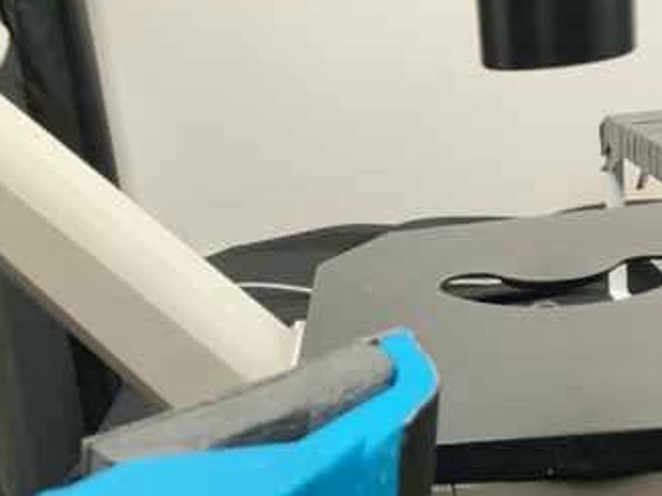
Q1. Which of the spot at 591,348 and the spot at 634,104 is at the front, depth-wise?
A1. The spot at 591,348.

Q2. From the camera's point of view, which is nearer: the spot at 608,155 or the spot at 482,381?
A2. The spot at 482,381.

Q3. What is the depth value of the spot at 332,116? Report lengths in inches. Roughly is fine.
A3. Approximately 39 inches.

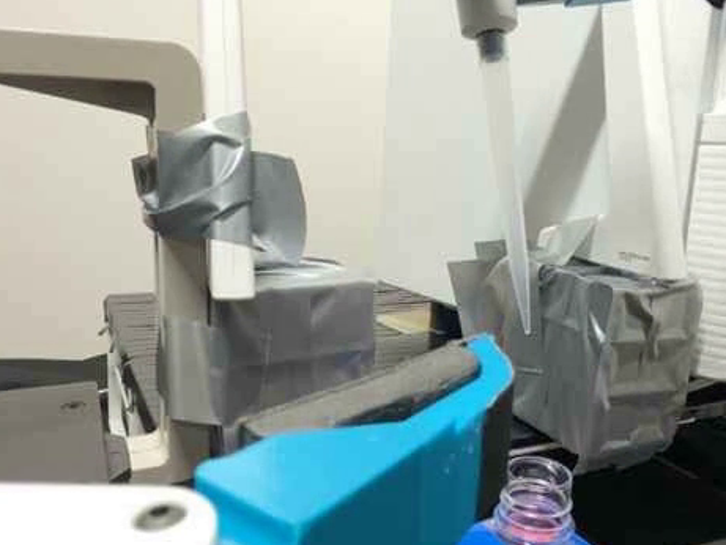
Q4. Which of the spot at 578,465 and the spot at 225,348 is at the front, depth-wise?
A4. The spot at 225,348.

Q5. From the camera's point of view, which is nearer: the spot at 375,73 or the spot at 539,156?
A5. The spot at 539,156.

Q6. What is the depth value of the spot at 487,322? Report lengths in inches. Roughly is fine.
A6. Approximately 21 inches.

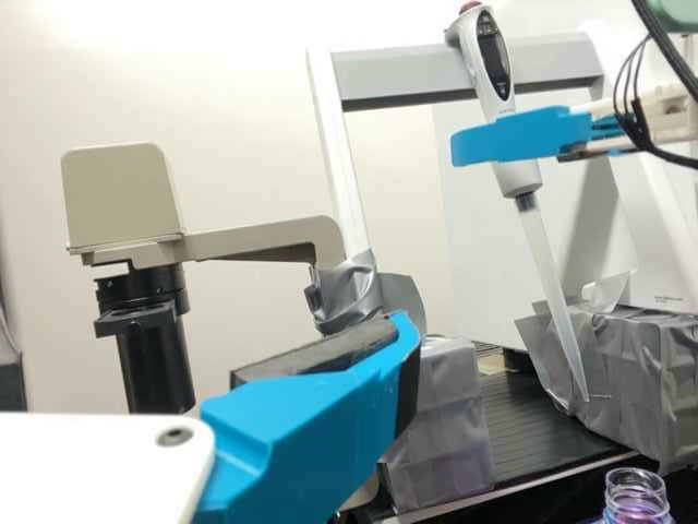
Q7. Which of the spot at 160,292 and the spot at 507,498 is at the front, depth-wise?
A7. The spot at 160,292.

Q8. From the camera's point of view, which is nearer: the spot at 442,507 or the spot at 265,18?
A8. The spot at 442,507.

Q9. What is the depth value of the spot at 498,60? Report lengths in inches. Roughly is fine.
A9. Approximately 14 inches.

